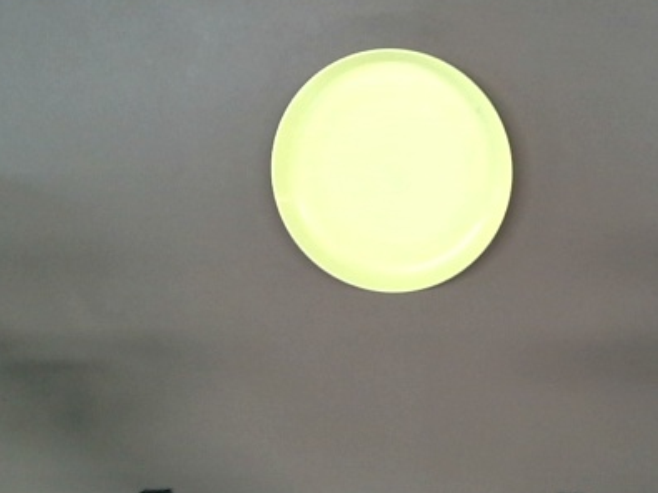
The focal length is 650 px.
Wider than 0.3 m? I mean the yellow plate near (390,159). Nope
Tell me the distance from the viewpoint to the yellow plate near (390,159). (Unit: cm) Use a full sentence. The range from the camera to the yellow plate near (390,159) is 50.2 cm.
